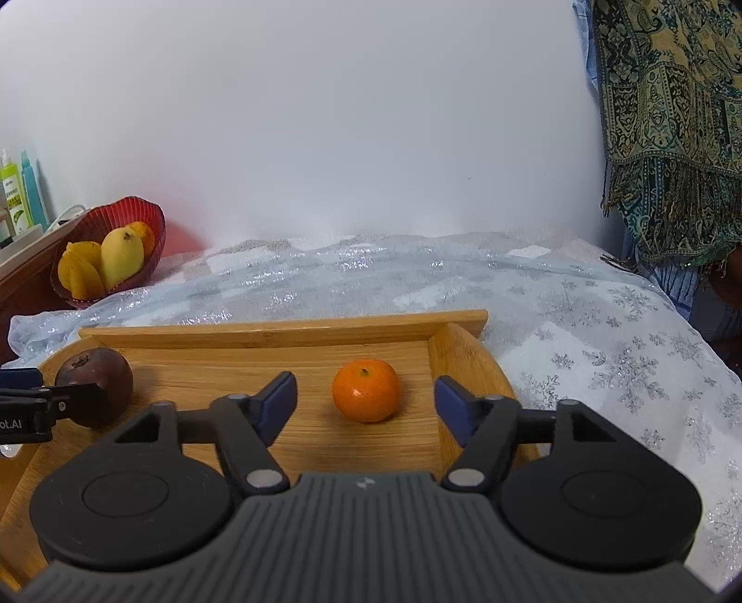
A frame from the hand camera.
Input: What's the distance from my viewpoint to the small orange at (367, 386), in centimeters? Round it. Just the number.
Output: 17
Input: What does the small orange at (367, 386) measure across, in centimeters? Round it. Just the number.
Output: 4
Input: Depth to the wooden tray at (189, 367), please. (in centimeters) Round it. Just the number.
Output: 23
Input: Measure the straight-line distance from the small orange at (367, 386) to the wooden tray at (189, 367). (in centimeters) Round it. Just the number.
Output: 15
